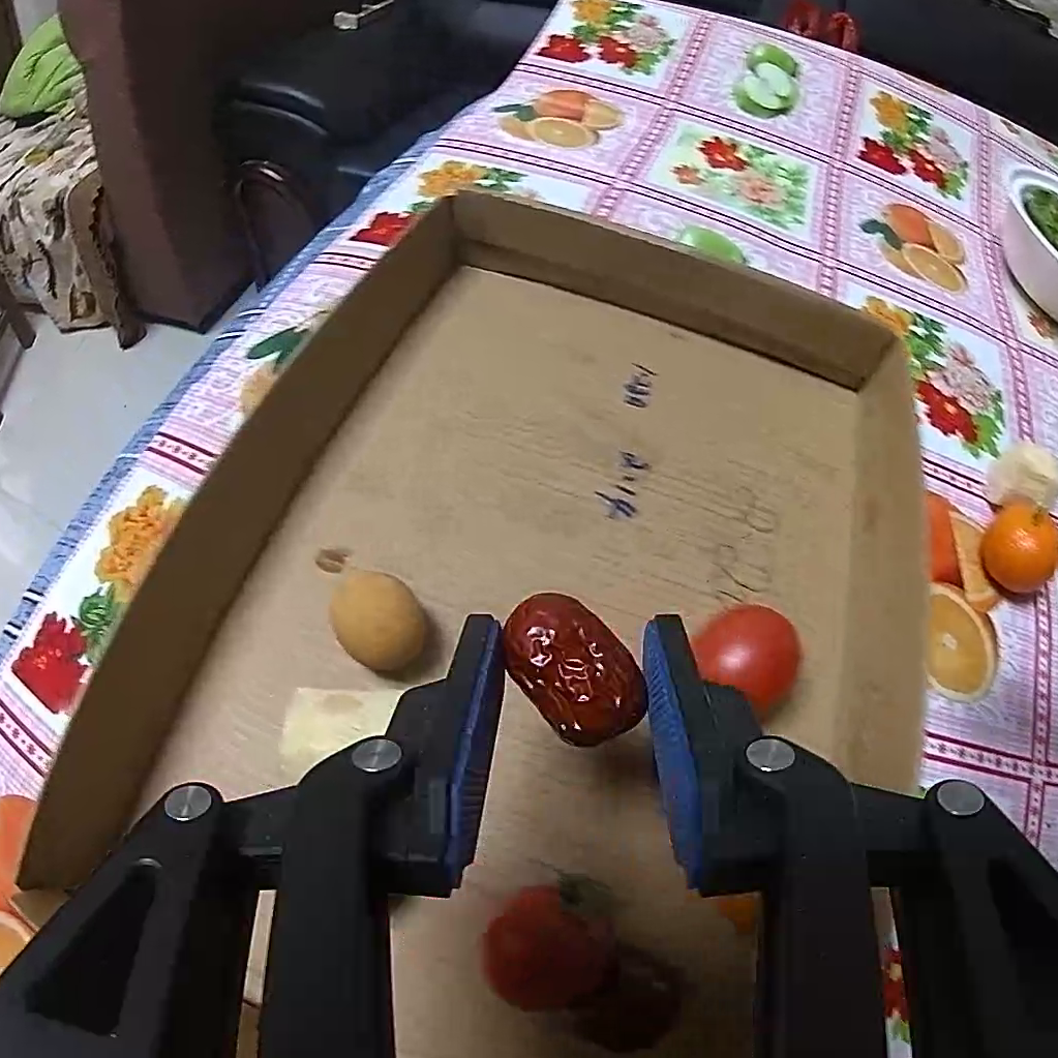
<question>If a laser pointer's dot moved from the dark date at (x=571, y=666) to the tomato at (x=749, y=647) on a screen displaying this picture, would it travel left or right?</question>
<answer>Right</answer>
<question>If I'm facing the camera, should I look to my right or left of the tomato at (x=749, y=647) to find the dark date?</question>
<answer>Right</answer>
